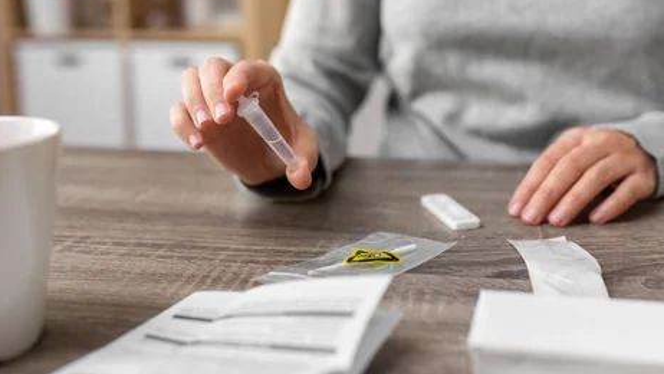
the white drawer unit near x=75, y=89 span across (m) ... 0.295
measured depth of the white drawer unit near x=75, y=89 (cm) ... 408.6
